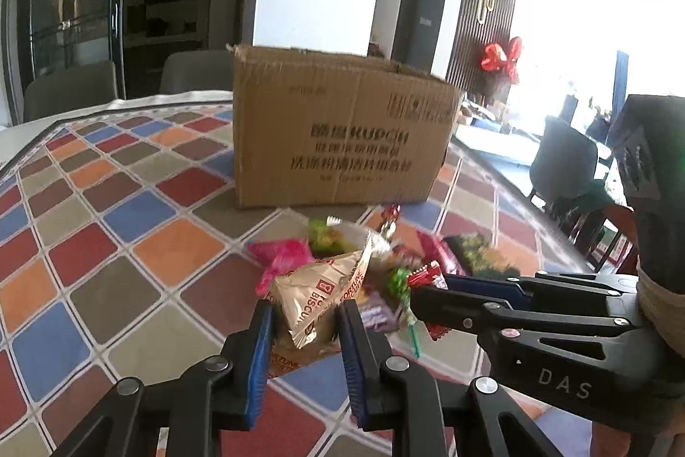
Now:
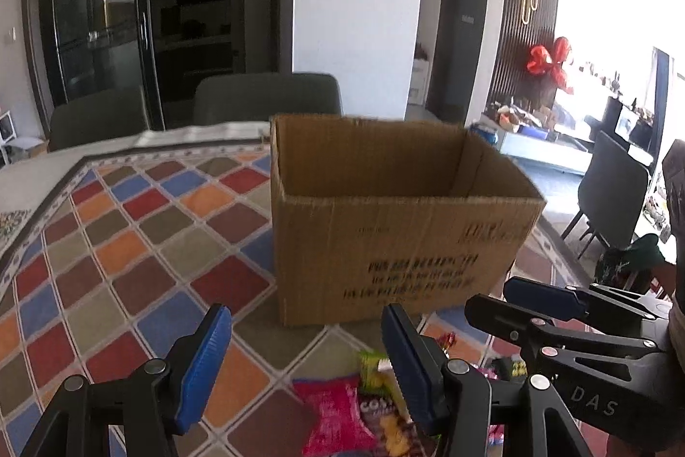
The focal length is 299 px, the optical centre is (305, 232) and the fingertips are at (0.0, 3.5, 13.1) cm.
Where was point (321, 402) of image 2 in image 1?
[274, 254]
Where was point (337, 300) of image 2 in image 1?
[286, 168]
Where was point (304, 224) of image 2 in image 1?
[259, 80]
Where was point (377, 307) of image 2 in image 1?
[323, 185]
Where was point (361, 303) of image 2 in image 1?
[308, 178]
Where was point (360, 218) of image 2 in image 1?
[302, 76]
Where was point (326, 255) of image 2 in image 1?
[275, 114]
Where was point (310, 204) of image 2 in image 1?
[264, 63]
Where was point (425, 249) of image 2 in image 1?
[359, 116]
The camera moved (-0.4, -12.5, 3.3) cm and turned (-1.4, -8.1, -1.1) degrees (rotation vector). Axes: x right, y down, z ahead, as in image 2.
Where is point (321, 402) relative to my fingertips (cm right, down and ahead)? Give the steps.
In image 1: (274, 254)
Lens distortion: too large to triangulate
Estimated depth ≈ 20.3 cm
Right of the camera ≈ 1.3 cm
Down from the camera ≈ 13.1 cm
From the fingertips = (right, down, depth) − fingertips = (1.3, 13.1, 20.3) − (0.0, 3.5, 13.1) = (1.3, 9.6, 7.2) cm
If I closed now, would that point be between the fingertips? no
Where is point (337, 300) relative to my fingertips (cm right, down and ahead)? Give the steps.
In image 1: (286, 168)
Lens distortion: small
Corrected for the turn = (286, 168) rotated by (1.4, 8.1, 1.1) degrees = (330, 160)
Parallax in y = 160 − 300 = -140 px
Pixels from centre = 160 − 232 = -72 px
Depth = (focal length × move down − pixels from centre × move ahead) ÷ parallax = (299 × (-12.5) − (-72) × 3.3) ÷ (-140) = (-3737.5 − (-237.6)) ÷ (-140) = -3499.9 ÷ (-140) = 25.0 cm
Right of the camera = (x − centre x) × depth ÷ focal length = (337 − 305) × 25.0 ÷ 299 = 2.7 cm
Down from the camera = (y − centre y) × depth ÷ focal length = (300 − 232) × 25.0 ÷ 299 = 5.7 cm
From the fingertips = (right, down, depth) − fingertips = (2.7, 5.7, 25.0) − (0.0, 3.5, 13.1) = (2.7, 2.2, 11.9) cm
If I closed now, would that point be between the fingertips? no
